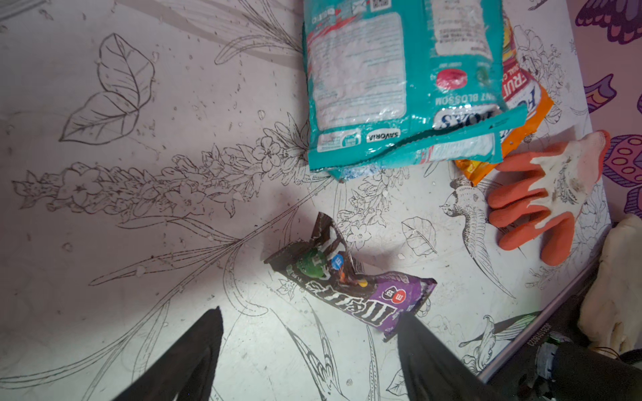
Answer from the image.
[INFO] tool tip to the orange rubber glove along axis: 7 inches
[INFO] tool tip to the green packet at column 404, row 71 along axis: 4 inches
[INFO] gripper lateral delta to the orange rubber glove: right 12 inches
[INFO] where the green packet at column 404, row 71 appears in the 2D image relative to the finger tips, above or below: above
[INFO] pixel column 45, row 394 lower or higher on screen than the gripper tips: lower
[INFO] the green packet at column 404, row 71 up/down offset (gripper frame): up 4 inches
